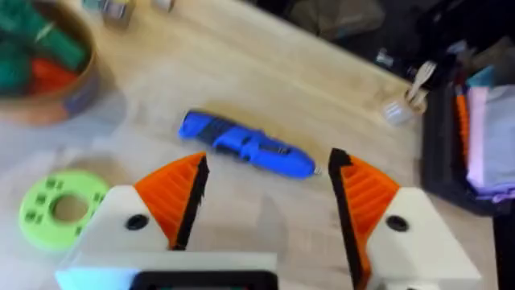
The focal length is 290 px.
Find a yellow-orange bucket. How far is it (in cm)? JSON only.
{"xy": [55, 101], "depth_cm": 29.8}
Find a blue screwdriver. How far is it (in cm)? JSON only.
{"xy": [245, 145], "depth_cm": 41.2}
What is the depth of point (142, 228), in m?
0.113
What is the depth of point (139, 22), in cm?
46.6
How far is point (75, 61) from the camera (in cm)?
34.3
